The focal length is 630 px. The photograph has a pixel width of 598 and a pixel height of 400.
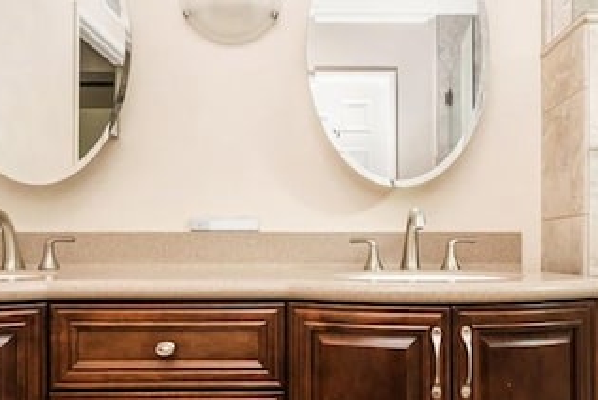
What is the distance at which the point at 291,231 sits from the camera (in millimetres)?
1736

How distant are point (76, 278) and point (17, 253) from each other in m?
0.41

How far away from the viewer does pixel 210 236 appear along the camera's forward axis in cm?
173

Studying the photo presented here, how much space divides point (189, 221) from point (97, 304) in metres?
0.53

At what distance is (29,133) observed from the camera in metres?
1.77

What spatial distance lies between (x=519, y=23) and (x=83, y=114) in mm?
1223

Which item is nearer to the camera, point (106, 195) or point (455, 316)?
point (455, 316)

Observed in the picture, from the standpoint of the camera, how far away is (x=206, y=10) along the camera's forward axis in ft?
5.72

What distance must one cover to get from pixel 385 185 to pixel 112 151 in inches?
29.7

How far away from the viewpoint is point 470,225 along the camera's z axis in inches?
67.7

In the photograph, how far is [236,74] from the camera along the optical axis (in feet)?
5.84

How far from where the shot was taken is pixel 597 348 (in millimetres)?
1199

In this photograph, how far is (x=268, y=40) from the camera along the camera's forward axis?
1.78 m

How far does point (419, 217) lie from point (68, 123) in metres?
0.97

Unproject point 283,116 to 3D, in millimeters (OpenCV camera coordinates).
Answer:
(-39, -229, 1770)

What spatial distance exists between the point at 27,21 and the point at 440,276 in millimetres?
1304

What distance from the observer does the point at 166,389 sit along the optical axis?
1.23m

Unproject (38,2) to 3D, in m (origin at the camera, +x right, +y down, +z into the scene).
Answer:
(-0.71, -0.53, 1.80)

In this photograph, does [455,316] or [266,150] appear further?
[266,150]

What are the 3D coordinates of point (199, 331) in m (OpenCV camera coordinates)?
(-0.19, 0.26, 1.24)
